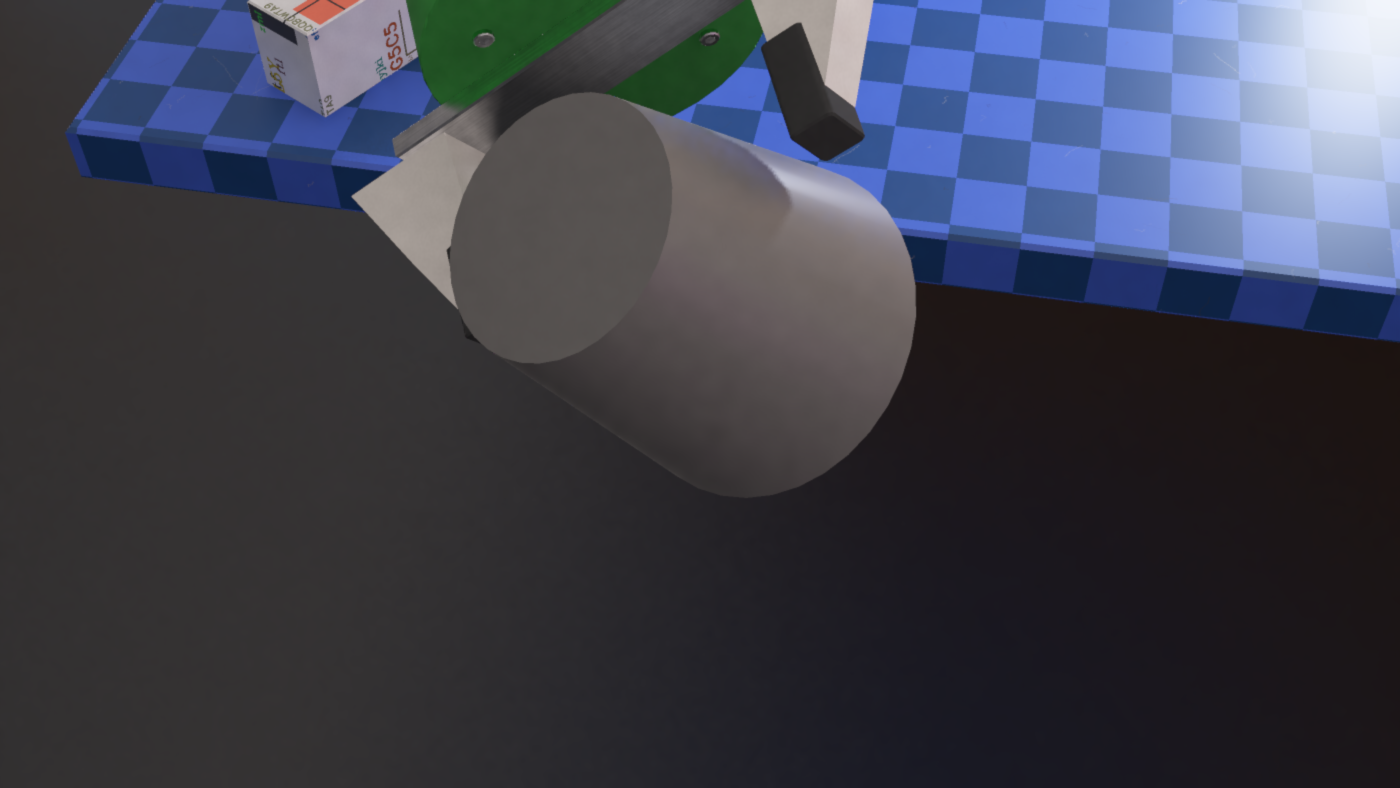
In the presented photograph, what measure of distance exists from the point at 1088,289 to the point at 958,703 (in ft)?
3.04

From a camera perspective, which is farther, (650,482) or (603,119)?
(650,482)

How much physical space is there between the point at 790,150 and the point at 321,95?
210 mm

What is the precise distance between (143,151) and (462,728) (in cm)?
90.4

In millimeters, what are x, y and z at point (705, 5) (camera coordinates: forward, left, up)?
(390, -1, 89)

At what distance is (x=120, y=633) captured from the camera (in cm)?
164.4

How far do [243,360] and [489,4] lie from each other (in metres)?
1.57

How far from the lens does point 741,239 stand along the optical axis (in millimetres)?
338

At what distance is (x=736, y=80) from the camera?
0.78 meters

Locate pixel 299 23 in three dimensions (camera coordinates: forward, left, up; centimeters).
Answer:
(74.0, 17.3, 16.0)

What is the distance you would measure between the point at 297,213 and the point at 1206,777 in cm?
120.3

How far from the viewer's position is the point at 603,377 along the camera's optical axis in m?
0.34

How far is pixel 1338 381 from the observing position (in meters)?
1.84

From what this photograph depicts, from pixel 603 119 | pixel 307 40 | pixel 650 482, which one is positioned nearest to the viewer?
pixel 603 119

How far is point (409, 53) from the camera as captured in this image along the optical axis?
791 mm

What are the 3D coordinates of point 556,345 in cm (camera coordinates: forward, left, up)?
(33.2, 2.8, 0.9)

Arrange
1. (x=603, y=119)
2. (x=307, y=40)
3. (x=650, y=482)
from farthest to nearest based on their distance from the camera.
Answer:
(x=650, y=482) → (x=307, y=40) → (x=603, y=119)

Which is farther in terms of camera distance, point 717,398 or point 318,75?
point 318,75

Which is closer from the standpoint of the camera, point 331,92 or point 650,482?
point 331,92

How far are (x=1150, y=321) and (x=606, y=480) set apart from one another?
2.091ft

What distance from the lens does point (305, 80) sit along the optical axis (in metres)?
0.76

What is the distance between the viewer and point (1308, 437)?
1789mm

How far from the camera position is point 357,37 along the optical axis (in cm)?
76.0
